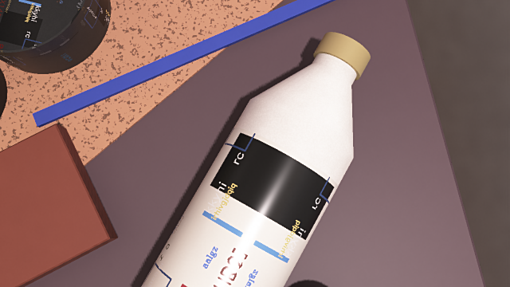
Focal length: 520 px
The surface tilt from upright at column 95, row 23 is 2°.
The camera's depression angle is 81°.
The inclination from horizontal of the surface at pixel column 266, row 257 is 30°.
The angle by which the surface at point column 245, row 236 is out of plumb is 84°.
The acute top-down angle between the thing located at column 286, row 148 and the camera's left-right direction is 60°.
